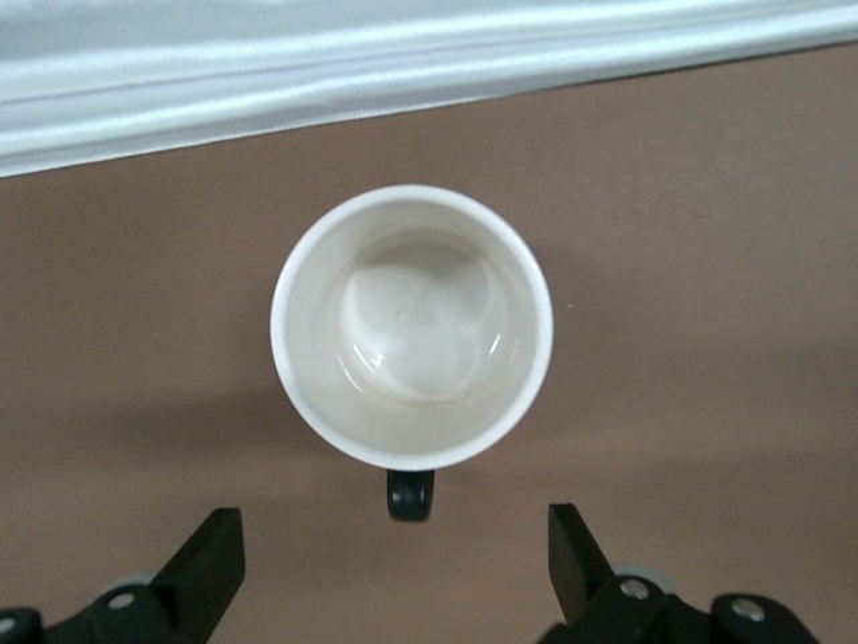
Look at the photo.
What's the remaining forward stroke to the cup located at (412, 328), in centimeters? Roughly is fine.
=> About 9 cm along the axis.
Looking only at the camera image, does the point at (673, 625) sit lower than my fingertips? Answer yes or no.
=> Yes.
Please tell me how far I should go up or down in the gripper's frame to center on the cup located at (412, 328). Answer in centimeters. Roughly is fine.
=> The gripper should go 5 cm up.
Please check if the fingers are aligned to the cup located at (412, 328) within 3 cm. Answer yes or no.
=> No
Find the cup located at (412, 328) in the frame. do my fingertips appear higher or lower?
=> In the frame, the fingertips appear lower than the cup located at (412, 328).
